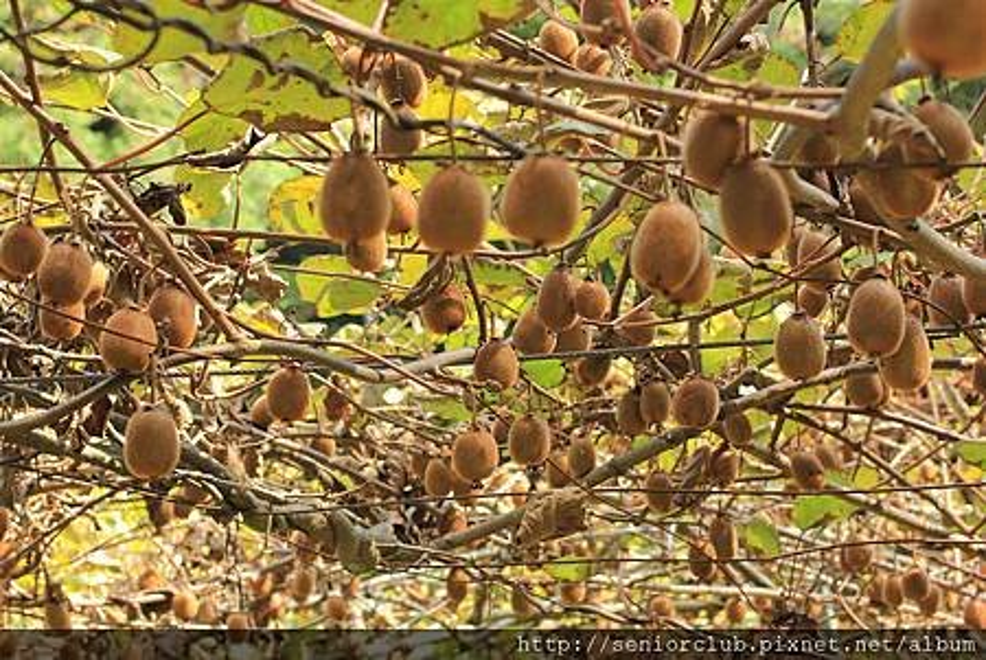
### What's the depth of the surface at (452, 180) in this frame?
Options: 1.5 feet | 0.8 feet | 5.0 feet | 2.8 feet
5.0 feet

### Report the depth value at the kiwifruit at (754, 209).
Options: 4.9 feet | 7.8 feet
4.9 feet

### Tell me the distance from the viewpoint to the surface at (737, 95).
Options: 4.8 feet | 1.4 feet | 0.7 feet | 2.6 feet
4.8 feet

